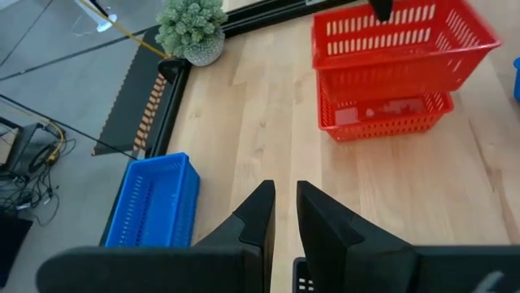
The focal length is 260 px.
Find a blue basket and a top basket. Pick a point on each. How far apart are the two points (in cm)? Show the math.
Blue basket: at (154, 216), depth ≈ 43.5 cm
Top basket: at (410, 55), depth ≈ 24.1 cm
Difference in the image plane ≈ 37.2 cm
Depth difference = 43.5 − 24.1 = 19.4 cm
Straight-line distance = √(difference in the image plane² + depth difference²) = √(37.2² + 19.4²) = 42.0 cm
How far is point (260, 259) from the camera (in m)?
0.06
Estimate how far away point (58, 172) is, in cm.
211.8
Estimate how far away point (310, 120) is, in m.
0.42
